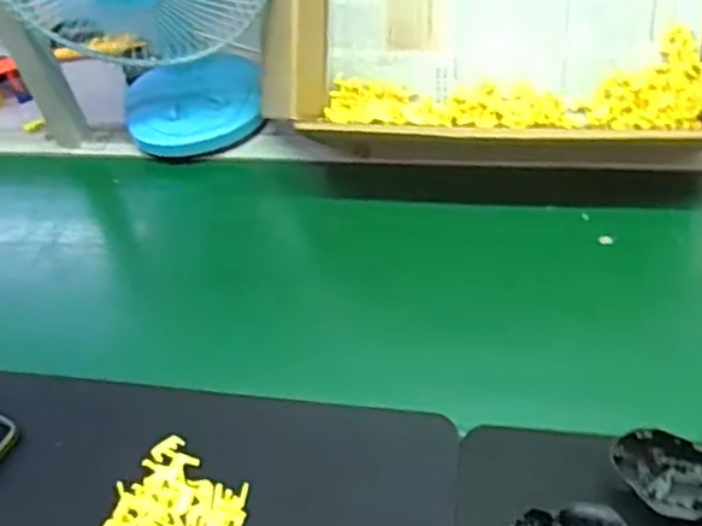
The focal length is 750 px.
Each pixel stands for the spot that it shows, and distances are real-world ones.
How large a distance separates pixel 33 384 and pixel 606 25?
0.813m

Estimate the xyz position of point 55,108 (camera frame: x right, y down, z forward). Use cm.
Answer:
(-41.7, -21.9, 106.5)

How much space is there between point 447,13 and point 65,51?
0.523 meters

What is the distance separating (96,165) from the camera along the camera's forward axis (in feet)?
3.614

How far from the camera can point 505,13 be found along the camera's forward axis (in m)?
1.004

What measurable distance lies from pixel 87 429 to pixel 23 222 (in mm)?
458

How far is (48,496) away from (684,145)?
0.814 meters

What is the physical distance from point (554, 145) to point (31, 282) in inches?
29.26

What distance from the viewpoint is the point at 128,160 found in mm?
1128

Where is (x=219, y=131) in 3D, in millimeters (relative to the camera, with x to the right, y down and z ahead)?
(-183, -184, 1048)

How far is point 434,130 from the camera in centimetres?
98.5

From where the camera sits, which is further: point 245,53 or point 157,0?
point 245,53

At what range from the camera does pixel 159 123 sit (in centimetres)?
105.4

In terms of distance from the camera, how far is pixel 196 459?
28.17 inches

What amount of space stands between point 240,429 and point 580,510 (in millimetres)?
318

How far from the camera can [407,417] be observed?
72.0 cm

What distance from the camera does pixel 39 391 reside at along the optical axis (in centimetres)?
74.7

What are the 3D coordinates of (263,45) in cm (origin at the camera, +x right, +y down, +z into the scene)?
(-11.8, -29.3, 100.4)

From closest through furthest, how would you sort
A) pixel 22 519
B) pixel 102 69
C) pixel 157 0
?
pixel 22 519
pixel 157 0
pixel 102 69

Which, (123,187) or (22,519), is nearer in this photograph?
(22,519)

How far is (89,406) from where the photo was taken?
746 millimetres

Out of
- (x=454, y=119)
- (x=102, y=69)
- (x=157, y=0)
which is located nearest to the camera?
(x=157, y=0)
